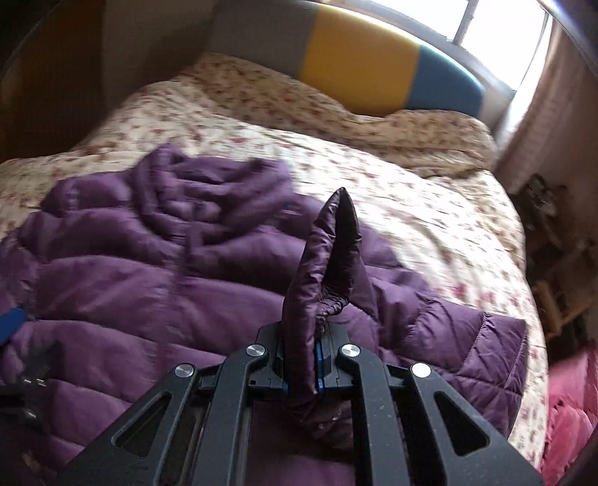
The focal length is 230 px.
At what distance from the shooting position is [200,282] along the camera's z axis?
6.51 inches

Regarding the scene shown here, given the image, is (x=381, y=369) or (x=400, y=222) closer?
(x=381, y=369)

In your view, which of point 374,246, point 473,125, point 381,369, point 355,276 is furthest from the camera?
point 473,125

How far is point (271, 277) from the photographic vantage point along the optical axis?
17.4cm

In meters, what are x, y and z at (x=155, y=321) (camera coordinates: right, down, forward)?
(-0.104, 0.053, 0.137)

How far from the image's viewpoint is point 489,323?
6.72 inches

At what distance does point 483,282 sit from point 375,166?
34.3cm

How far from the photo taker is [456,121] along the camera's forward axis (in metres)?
0.64

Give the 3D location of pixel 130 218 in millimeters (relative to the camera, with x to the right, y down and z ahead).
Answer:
(-150, -27, 164)

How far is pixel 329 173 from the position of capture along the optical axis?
392 mm

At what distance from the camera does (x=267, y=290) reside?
174mm

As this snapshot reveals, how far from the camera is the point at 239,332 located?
0.482ft

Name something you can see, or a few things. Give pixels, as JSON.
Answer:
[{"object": "pink garment", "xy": [568, 418]}]

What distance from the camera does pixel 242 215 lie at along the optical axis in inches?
7.35

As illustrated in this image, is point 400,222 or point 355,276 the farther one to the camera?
point 400,222

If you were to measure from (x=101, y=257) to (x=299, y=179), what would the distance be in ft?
0.97

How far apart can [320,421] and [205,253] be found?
14.6cm

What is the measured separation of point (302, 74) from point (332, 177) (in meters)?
0.49
